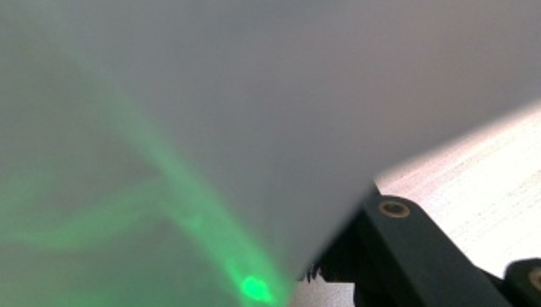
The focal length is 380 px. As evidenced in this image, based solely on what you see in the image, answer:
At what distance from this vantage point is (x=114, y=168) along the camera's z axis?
0.469 ft

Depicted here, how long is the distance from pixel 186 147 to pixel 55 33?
7.4 cm

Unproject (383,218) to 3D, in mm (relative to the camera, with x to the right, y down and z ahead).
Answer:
(22, 13, 74)

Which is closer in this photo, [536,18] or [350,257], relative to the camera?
[350,257]

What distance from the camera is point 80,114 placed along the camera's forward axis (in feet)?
0.490

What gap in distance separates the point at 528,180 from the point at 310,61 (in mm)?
98

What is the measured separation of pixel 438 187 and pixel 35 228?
5.35 inches

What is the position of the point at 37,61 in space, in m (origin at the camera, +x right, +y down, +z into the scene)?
(-0.096, -0.038, 0.151)

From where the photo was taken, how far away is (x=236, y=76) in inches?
6.54

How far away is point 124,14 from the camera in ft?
0.527

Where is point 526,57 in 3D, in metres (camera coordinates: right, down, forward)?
(0.129, -0.048, 0.184)

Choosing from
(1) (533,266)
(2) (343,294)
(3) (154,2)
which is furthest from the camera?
(3) (154,2)

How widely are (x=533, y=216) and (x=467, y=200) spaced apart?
23mm

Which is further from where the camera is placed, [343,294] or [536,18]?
[536,18]

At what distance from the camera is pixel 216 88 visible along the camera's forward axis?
16.4 centimetres

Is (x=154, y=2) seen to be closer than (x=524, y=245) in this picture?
No

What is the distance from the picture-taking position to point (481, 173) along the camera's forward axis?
0.439ft

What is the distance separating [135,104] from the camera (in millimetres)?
157

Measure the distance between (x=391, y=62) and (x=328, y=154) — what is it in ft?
0.182

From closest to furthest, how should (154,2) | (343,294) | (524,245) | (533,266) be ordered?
(533,266)
(343,294)
(524,245)
(154,2)

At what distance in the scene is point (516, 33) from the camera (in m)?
0.184

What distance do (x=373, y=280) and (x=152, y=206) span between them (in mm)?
89

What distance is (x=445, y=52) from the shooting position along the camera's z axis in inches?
7.00
